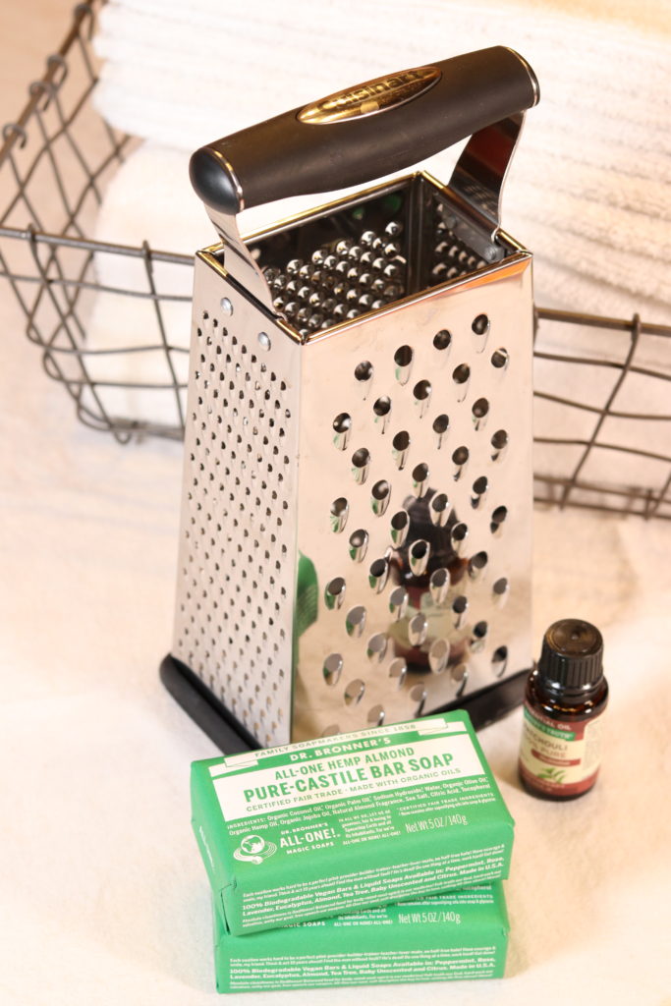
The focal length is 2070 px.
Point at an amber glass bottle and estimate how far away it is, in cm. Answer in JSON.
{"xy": [563, 713], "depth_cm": 67.3}
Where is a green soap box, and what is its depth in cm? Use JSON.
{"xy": [348, 823], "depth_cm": 63.9}
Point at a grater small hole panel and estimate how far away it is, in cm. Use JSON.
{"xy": [238, 522], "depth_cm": 67.2}
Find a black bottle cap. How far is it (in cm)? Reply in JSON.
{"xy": [572, 654], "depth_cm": 66.1}
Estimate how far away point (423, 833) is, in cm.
63.4
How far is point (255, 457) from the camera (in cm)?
64.9
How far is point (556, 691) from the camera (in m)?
0.671
